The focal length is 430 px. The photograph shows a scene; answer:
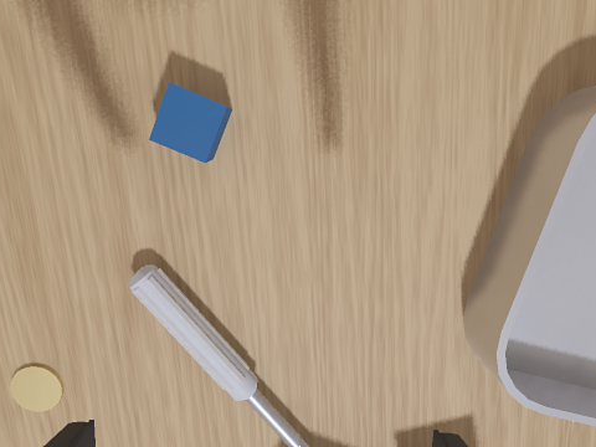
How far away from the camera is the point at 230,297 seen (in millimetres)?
203

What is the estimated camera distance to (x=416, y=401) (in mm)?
220

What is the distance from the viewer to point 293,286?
203 millimetres

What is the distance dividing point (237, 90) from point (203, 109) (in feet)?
0.090

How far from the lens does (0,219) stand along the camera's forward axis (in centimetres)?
18.9

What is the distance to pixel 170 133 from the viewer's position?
0.163 meters

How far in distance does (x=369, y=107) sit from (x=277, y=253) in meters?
0.077

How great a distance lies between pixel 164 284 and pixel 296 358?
0.074 m

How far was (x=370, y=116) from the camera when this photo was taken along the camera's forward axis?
0.188 metres

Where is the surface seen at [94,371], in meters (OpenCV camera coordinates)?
(-0.099, 0.072, 0.208)

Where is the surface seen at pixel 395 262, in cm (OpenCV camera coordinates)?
(4.6, 1.8, 20.4)

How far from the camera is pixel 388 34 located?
0.182 metres

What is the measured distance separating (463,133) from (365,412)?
0.144 metres

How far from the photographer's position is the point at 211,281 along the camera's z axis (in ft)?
0.659
